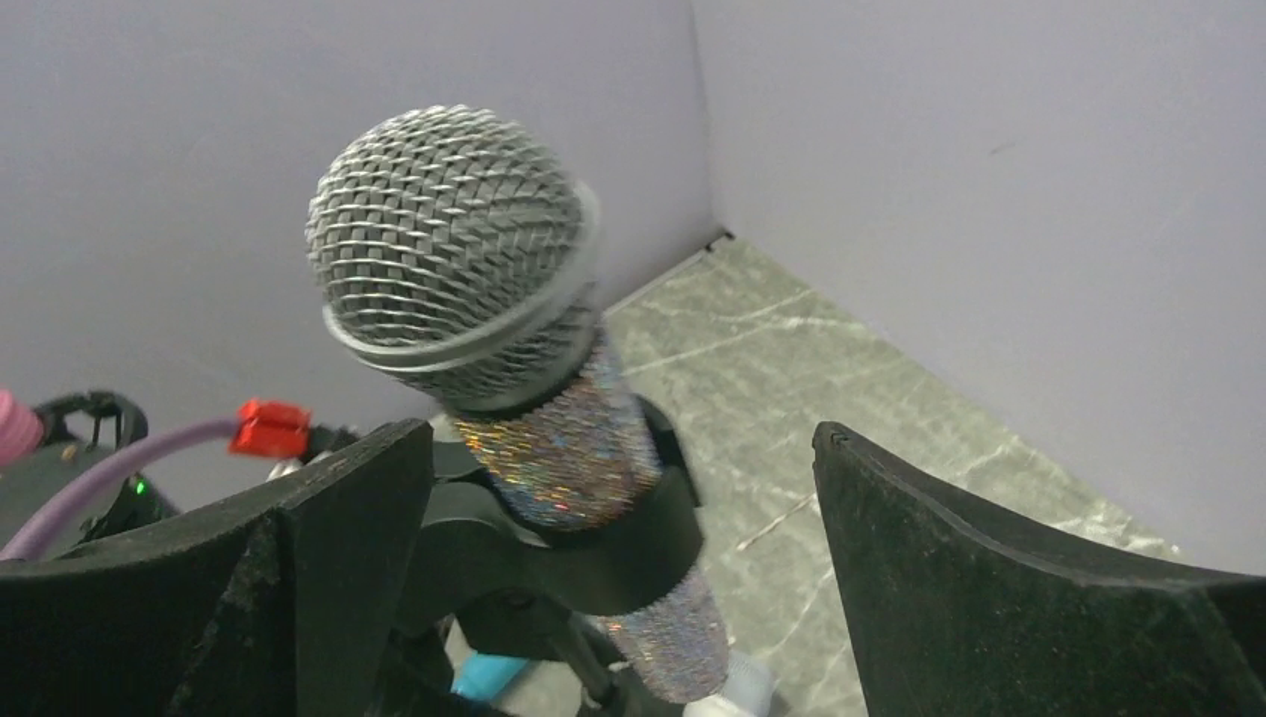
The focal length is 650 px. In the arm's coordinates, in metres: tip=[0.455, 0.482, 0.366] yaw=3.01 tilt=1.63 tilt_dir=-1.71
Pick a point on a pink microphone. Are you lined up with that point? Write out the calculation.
Pink microphone: pixel (20, 421)
Spot straight below the gripper: below the image
Gap right in the image ≈ -0.286 m
Gap up in the image ≈ 0.081 m
Image right, in the arm's axes = (cos(yaw), sin(yaw)) = (cos(3.01), sin(3.01)) = (-0.991, 0.131)
Image up, in the arm's axes = (-sin(yaw), cos(yaw)) = (-0.131, -0.991)
Move = gap right × image right + gap up × image up = -0.286 × (-0.991, 0.131) + 0.081 × (-0.131, -0.991) = (0.273, -0.118) m
New position = tip + move = (0.455, 0.482) + (0.273, -0.118) = (0.728, 0.364) m
Distance to move = √(0.273² + (-0.118)²) = 0.297 m
Lined up (within 0.02 m)? 0.297 ≥ 0.02, so no
